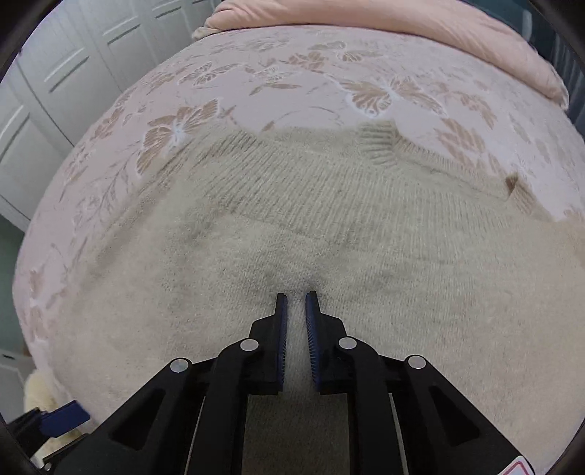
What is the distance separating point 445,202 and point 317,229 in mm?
98

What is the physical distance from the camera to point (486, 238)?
119mm

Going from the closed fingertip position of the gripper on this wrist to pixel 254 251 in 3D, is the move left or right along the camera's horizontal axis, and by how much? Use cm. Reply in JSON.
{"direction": "left", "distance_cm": 2.2}

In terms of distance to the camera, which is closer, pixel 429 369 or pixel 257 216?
pixel 429 369

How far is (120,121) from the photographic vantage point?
27.5 cm

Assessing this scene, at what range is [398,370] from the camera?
2.56 inches

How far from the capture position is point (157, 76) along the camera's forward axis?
14.11 inches

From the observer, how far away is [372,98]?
0.21m

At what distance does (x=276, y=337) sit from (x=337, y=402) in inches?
1.80

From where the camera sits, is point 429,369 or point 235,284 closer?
point 429,369

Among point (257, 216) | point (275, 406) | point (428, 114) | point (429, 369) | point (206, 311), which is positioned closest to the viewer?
point (429, 369)

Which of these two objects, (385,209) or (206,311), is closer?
(206,311)

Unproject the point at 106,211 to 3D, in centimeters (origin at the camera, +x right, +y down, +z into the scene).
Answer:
(-19.9, -3.7, 18.0)

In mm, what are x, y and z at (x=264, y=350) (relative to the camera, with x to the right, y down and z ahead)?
(-11, 38, 76)

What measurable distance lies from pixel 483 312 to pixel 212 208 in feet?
0.59

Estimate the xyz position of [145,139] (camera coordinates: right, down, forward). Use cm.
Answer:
(-19.4, -14.0, 22.7)

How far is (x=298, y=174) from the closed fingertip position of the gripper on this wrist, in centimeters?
8.4

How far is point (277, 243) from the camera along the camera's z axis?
0.400 ft

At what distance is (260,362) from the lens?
0.07m

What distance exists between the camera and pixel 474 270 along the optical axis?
11.0 cm

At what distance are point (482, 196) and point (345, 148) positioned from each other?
0.12m

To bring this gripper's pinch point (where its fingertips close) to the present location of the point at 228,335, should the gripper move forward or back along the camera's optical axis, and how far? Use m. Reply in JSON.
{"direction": "back", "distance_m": 0.027}

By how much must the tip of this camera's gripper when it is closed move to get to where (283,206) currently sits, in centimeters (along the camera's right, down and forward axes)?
(-0.7, -5.9, 0.1)

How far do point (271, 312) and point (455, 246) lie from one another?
0.12m

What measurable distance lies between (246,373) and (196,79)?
1.440 feet

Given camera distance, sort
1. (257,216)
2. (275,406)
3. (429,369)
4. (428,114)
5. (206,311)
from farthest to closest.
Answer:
1. (428,114)
2. (257,216)
3. (206,311)
4. (275,406)
5. (429,369)

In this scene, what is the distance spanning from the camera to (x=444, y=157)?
15.6 cm
